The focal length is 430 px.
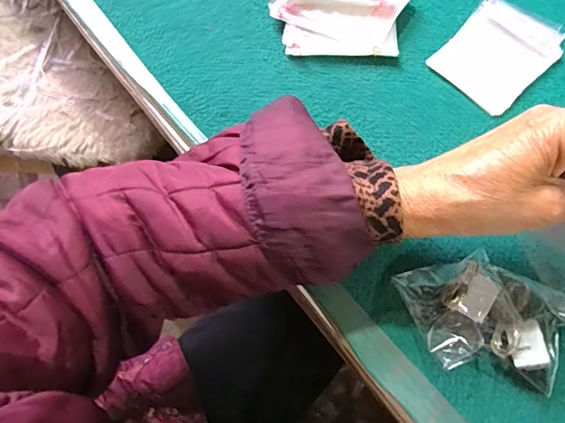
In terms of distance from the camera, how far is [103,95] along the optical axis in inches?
23.16

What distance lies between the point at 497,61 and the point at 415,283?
0.208 meters

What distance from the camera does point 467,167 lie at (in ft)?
0.721

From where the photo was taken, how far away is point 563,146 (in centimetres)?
20.0

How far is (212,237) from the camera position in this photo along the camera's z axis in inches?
9.75

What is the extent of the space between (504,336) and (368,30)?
0.837ft

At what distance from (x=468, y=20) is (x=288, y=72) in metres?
0.166

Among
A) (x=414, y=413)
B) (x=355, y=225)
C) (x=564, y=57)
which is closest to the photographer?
(x=355, y=225)

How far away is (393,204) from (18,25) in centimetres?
65.3

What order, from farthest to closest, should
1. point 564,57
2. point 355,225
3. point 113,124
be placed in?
point 113,124, point 564,57, point 355,225

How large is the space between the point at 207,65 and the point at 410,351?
0.891ft

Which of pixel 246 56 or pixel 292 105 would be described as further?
pixel 246 56

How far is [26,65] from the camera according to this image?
60.4 centimetres

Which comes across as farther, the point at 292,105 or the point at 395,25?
the point at 395,25

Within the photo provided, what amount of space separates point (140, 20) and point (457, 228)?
12.67 inches

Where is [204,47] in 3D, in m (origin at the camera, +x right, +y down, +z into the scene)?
(-0.067, -0.141, 0.369)

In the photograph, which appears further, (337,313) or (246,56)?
(246,56)

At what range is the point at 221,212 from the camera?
248 millimetres

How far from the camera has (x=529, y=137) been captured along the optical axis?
0.684 feet

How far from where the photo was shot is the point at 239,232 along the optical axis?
0.812 ft

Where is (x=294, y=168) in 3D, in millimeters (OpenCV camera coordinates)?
(7, -24, 237)

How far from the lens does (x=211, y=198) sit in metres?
0.250

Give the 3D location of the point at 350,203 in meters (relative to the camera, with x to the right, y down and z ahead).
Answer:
(0.037, -0.005, 0.232)
